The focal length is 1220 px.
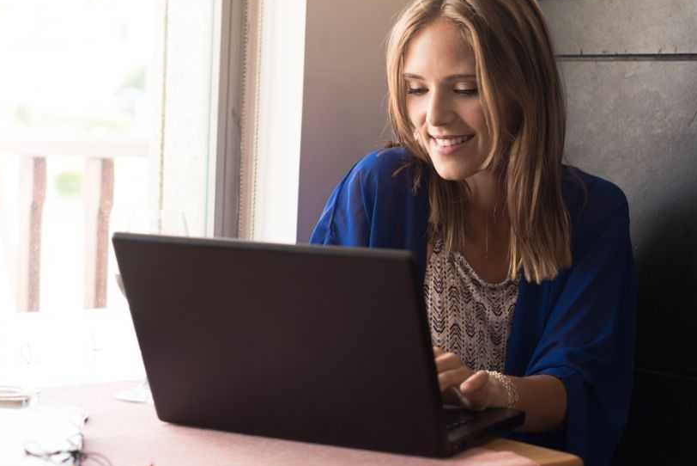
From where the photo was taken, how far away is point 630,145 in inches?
78.0

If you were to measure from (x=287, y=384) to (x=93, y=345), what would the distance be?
96cm

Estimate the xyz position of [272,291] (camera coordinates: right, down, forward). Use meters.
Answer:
(-0.08, 0.06, 1.25)

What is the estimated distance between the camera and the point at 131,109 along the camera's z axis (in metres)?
2.28

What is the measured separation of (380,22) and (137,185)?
0.55 metres

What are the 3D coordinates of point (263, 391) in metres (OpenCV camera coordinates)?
(-0.09, 0.17, 1.31)

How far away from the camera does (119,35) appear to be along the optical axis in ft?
7.35

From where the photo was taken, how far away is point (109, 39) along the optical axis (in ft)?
7.30

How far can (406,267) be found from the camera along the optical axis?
3.84 feet

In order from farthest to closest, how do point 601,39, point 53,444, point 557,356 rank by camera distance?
point 601,39 > point 557,356 > point 53,444

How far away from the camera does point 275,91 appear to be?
2221mm

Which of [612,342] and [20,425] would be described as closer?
[20,425]

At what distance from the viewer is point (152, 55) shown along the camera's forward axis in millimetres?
2268

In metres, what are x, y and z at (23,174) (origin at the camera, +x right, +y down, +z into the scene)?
(-0.58, -0.10, 2.18)

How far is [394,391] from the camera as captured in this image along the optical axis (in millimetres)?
1241

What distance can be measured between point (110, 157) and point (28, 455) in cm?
117

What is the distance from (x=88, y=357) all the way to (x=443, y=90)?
0.83m

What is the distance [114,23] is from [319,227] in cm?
62

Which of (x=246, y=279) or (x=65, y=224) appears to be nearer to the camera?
(x=246, y=279)

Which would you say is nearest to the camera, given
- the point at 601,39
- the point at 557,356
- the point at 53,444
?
the point at 53,444

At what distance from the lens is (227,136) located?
7.43ft

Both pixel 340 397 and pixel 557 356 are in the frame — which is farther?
pixel 557 356

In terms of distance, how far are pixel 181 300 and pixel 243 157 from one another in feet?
3.29
